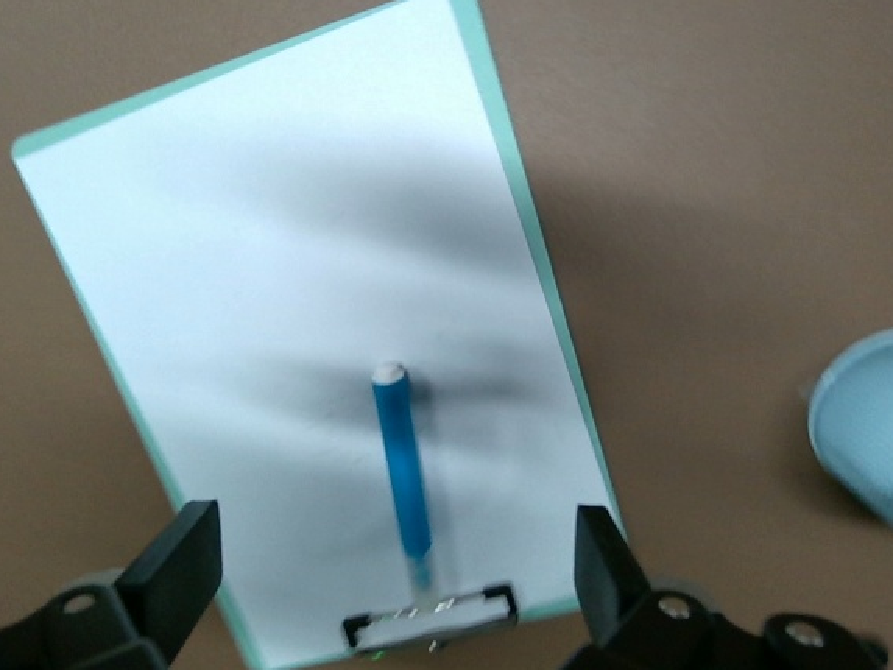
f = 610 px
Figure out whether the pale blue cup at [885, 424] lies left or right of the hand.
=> right
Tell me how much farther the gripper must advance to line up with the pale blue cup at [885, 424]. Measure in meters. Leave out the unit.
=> 0.071
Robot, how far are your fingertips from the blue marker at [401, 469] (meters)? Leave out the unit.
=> 0.128
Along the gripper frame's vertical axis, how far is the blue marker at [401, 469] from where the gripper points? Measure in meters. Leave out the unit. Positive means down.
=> 0.036
